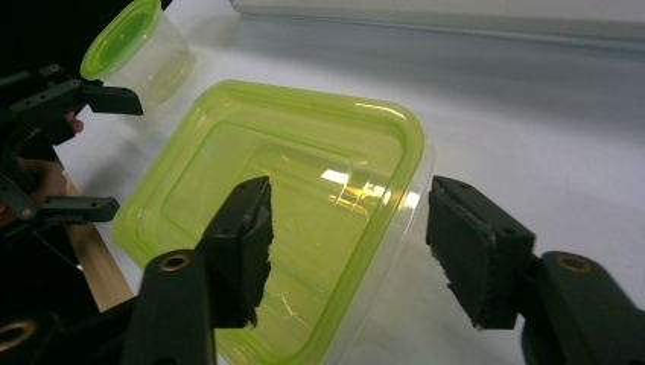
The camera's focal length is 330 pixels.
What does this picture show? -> It shows black gripper jaws over a clear plastic container with a green lid, with a smaller green-lidded container nearby on a white surface.
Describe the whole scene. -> A large rectangular plastic container with a translucent green lid sits on a white surface, with black gripper jaws in the foreground. A smaller round container with a green lid is at the upper left, next to another black gripper and part of a person's hand. The area beyond the left edge of the surface is dark.
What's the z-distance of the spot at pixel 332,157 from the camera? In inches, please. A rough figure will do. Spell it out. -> Eight inches
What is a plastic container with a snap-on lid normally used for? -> It is normally used for storing food and keeping it fresh.
